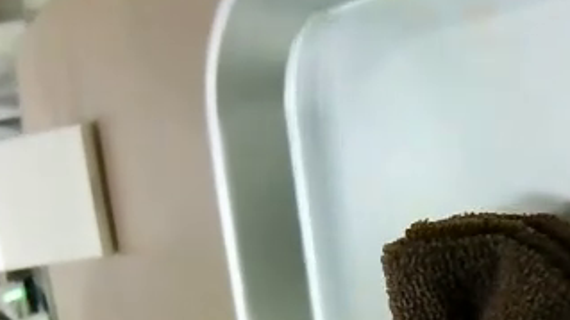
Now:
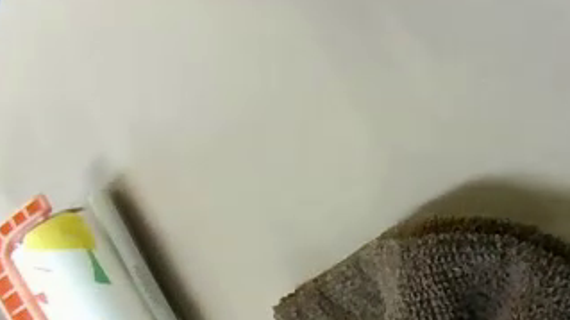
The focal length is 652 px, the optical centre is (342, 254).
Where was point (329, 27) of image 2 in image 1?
[179, 108]
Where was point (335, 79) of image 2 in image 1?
[177, 133]
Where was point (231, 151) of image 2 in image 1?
[142, 140]
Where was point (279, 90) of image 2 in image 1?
[161, 124]
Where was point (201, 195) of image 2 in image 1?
[129, 155]
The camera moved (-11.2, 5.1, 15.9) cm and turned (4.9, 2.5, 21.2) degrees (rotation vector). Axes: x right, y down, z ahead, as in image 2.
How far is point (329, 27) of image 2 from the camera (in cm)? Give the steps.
Match in image 1: (179, 108)
Lens distortion: too large to triangulate
Estimated depth ≈ 16.9 cm
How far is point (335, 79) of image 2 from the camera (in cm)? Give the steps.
Match in image 1: (177, 133)
Lens distortion: small
Without the rotation = (177, 133) rotated by (-4.9, -2.5, -21.2) degrees = (126, 261)
Disparity in x = 126 - 335 = -209 px
Pixels from centre = 126 - 342 = -216 px
Depth = (focal length · move right - pixels from centre · move ahead) / disparity = (652 · (-11.2) - (-216) · 15.9) / (-209) = (-7302.4 - (-3434.4)) / (-209) = -3868 / (-209) = 18.5 cm
